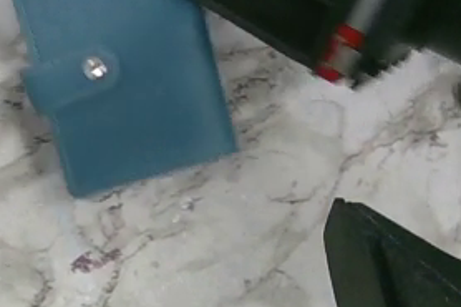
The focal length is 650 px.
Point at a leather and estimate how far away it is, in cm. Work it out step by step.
Position in the image: (93, 5)
Opposite edges: (26, 85), (206, 35)
Size in the image = √((206 − 26)² + (85 − 35)²) = 187 px
True size ≈ 7.8 cm
Distance from the camera = focal length × true size ÷ size in the image = 650 × 7.8 ÷ 187 = 27.1 cm
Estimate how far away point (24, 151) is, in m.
0.304
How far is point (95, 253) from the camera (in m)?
0.317
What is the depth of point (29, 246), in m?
0.304
